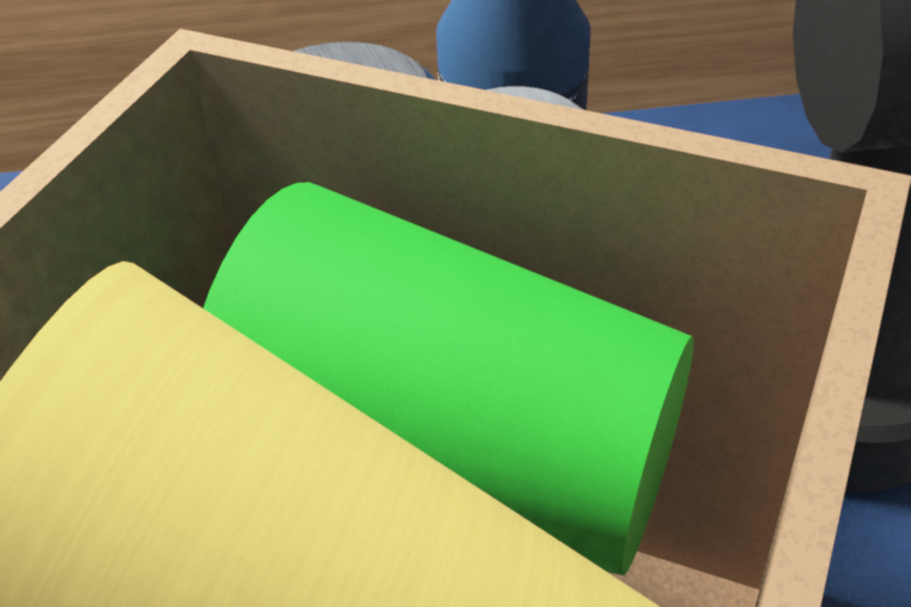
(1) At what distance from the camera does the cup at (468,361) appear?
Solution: 248 mm, roughly.
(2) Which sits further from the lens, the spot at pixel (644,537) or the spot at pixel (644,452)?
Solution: The spot at pixel (644,537) is deeper.
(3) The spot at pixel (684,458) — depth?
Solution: I'd say 353 mm.
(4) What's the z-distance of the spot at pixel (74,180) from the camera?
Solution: The depth is 288 mm.
